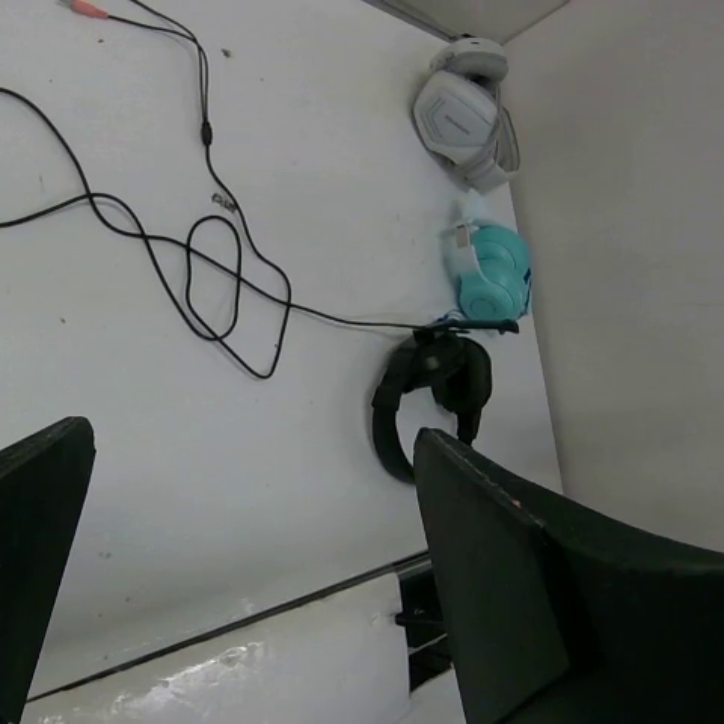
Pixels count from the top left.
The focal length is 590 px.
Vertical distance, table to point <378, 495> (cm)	0.0
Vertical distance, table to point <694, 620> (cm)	43.3
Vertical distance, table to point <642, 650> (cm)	42.7
